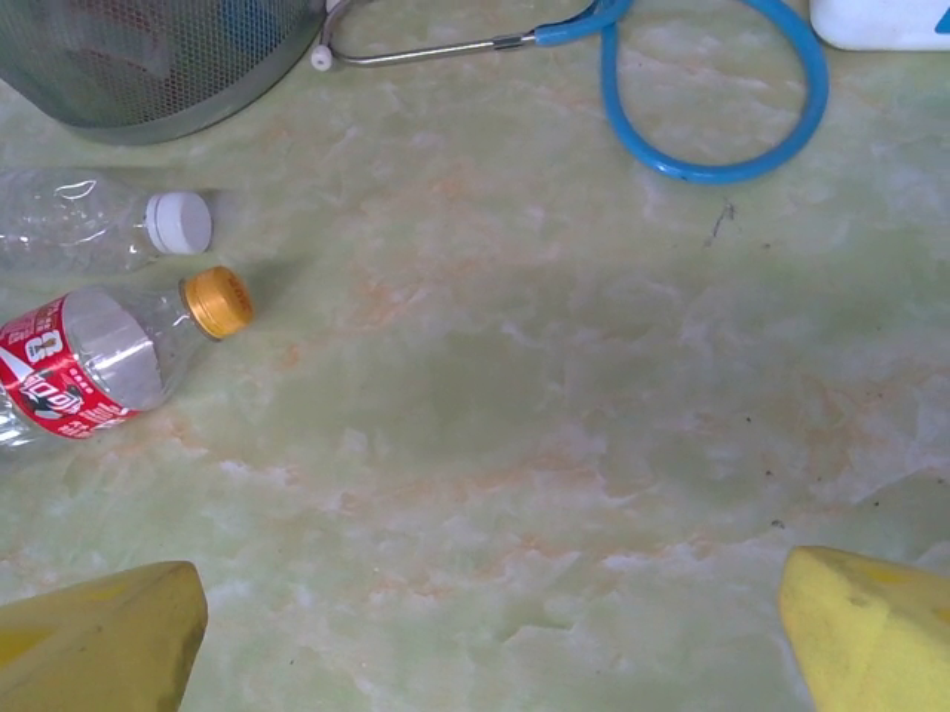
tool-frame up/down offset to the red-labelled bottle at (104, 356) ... Down 28 mm.
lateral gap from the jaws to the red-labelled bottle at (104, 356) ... Left 158 mm.
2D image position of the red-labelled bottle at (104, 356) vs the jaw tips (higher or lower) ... Higher.
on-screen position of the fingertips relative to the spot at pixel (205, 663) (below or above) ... Above.
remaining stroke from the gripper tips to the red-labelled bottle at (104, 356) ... 148 mm.
